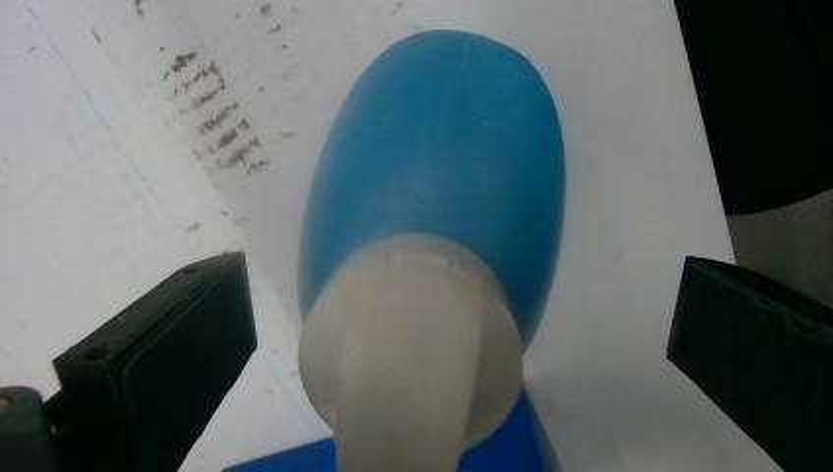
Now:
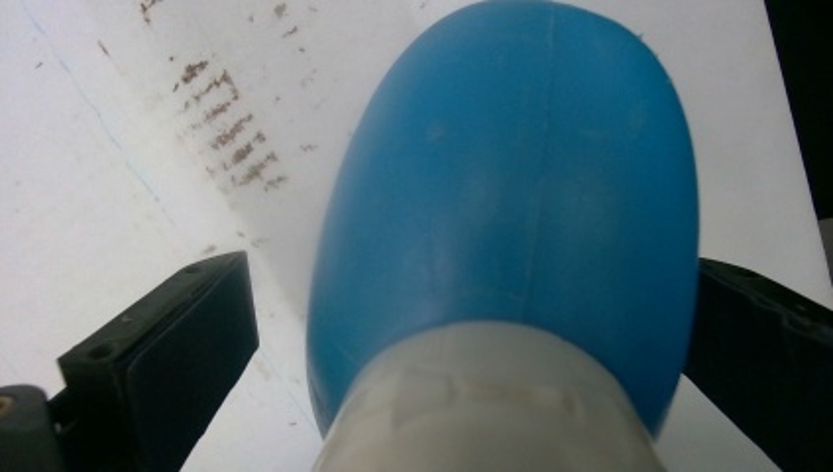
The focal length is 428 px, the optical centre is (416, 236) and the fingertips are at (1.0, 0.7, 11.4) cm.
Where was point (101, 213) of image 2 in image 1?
[89, 191]
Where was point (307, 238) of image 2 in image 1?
[286, 218]
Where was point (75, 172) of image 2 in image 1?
[65, 151]
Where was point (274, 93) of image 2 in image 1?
[258, 84]
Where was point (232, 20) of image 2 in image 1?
[221, 16]
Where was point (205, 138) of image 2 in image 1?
[192, 123]
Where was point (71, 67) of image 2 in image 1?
[64, 53]
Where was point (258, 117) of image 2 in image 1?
[243, 105]
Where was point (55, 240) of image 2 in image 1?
[43, 216]
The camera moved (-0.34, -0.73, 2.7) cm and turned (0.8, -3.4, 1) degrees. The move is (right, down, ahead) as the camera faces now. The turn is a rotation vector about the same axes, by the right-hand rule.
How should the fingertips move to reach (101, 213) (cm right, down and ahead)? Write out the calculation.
Match in image 1: (89, 191)
Lens distortion: small
Without the rotation = (89, 191) rotated by (-0.8, 3.4, -1) degrees = (127, 204)
Disparity in x = 127 - 101 = 26 px
Pixels from centre = 127 - 416 = -289 px
Depth = (focal length * move right - pixels from centre * move ahead) / disparity = (428 * (-0.34) - (-289) * 2.7) / 26 = (-145.52 - (-780.3)) / 26 = 634.78 / 26 = 24.4 cm
Right of the camera: about -18.2 cm
Down from the camera: about -1.3 cm
From the fingertips = (right, down, depth) - fingertips = (-18.2, -1.3, 24.4) - (1.0, 0.7, 11.4) = (-19.2, -2.0, 13.0) cm
Would closing now pinch that exact spot? no
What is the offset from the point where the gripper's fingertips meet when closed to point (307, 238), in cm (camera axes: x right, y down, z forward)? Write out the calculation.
Match in image 1: (286, 218)
Lens distortion: small
Without the rotation = (286, 218) rotated by (-0.8, 3.4, -1) degrees = (313, 226)
Disparity in y = 226 - 238 = -12 px
Pixels from centre = 226 - 236 = -10 px
Depth = (focal length * move down - pixels from centre * move ahead) / disparity = (428 * (-0.73) - (-10) * 2.7) / (-12) = (-312.44 - (-27)) / (-12) = -285.44 / (-12) = 23.8 cm
Right of the camera = (x - centre x) * depth / focal length = (307 - 416) * 23.8 / 428 = -6.1 cm
Down from the camera = (y - centre y) * depth / focal length = (238 - 236) * 23.8 / 428 = 0.1 cm
From the fingertips = (right, down, depth) - fingertips = (-6.1, 0.1, 23.8) - (1.0, 0.7, 11.4) = (-7.1, -0.6, 12.4) cm
Would closing now pinch that exact spot? no
